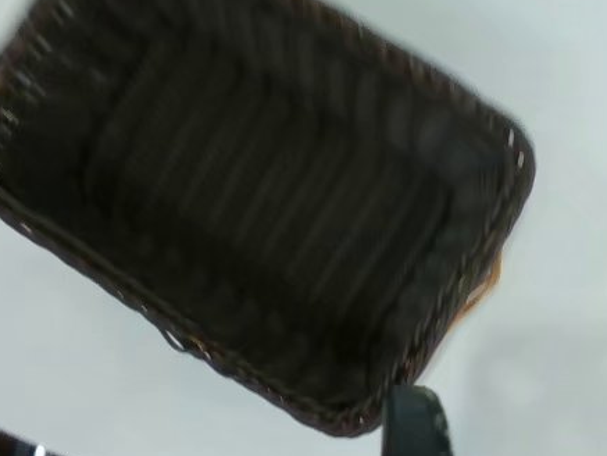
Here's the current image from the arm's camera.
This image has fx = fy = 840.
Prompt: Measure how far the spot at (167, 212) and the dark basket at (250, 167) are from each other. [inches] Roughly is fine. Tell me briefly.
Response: The distance separating the spot at (167, 212) and the dark basket at (250, 167) is roughly 3 in.

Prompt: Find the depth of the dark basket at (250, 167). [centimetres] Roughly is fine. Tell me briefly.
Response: The distance between the lens and the dark basket at (250, 167) is 59 cm.

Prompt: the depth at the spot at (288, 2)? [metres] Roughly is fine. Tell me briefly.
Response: The camera sees the spot at (288, 2) at a depth of 0.47 m.

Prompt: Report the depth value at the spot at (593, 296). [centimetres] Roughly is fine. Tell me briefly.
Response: The estimated depth of the spot at (593, 296) from the camera is 56 cm.

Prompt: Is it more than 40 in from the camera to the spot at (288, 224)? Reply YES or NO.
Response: NO

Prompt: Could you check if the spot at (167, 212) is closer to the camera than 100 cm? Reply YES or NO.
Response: YES

